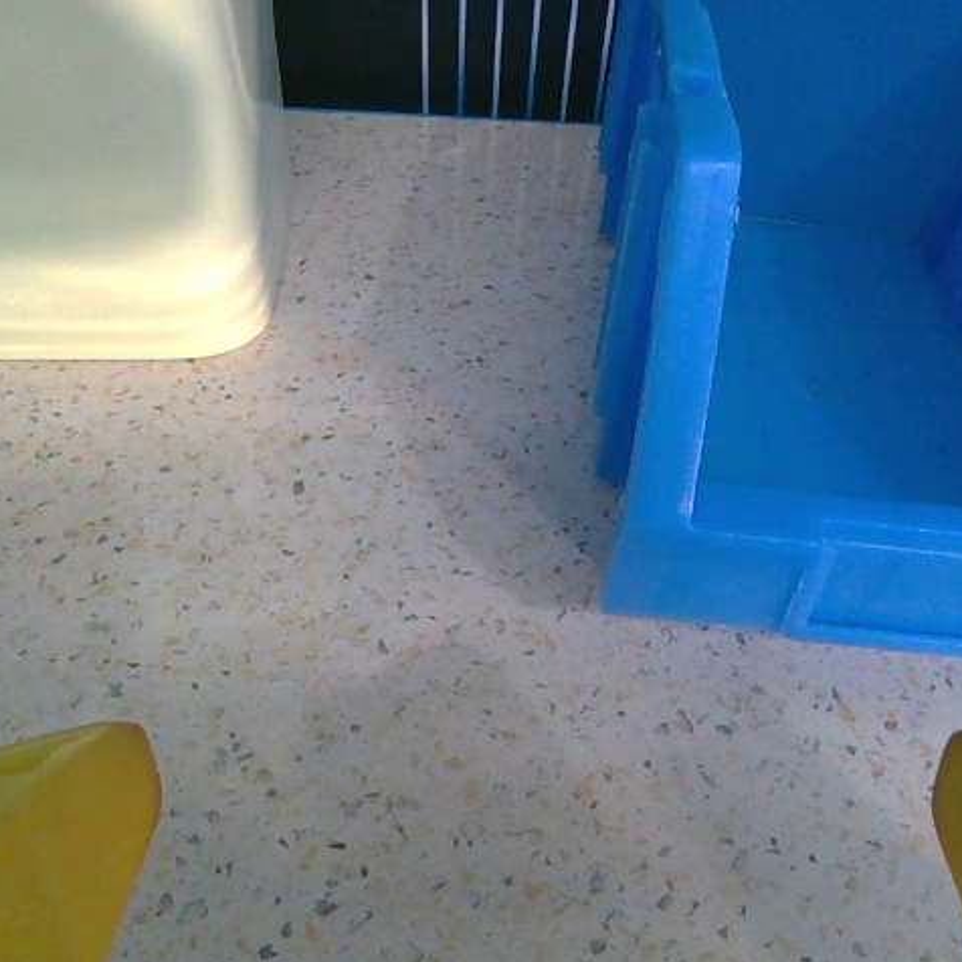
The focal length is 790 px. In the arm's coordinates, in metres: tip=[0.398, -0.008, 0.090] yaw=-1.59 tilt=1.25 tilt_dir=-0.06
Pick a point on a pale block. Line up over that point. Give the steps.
Pale block: pixel (77, 182)
Where the gripper would land: (499, 947)
Gap right in the image ~ -0.122 m
Gap up in the image ~ 0.159 m
Image right, in the arm's axes = (cos(yaw), sin(yaw)) = (cos(-1.59), sin(-1.59)) = (-0.019, -1.000)
Image up, in the arm's axes = (-sin(yaw), cos(yaw)) = (1.000, -0.019)
Move = gap right * image right + gap up * image up = -0.122 * (-0.019, -1.000) + 0.159 * (1.000, -0.019) = (0.161, 0.119) m
Target = tip + move = (0.398, -0.008) + (0.161, 0.119) = (0.559, 0.111) m
Length of the move = sqrt(0.161**2 + 0.119**2) = 0.200 m
Lined up before the move (within 0.02 m)? 0.200 >= 0.02, so no
